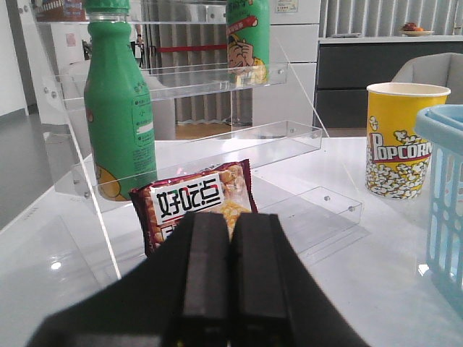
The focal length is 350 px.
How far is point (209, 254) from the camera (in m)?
0.090
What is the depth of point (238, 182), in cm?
40.4
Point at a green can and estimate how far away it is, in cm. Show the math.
Pixel: (248, 16)
Edges: (228, 41), (268, 41)
Size in pixels = 268 - 228 = 40 px
True size ~ 6.1 cm
Distance = focal length * true size / size in pixels = 350 * 6.1 / 40 = 53.4 cm
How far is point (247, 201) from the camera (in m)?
0.410
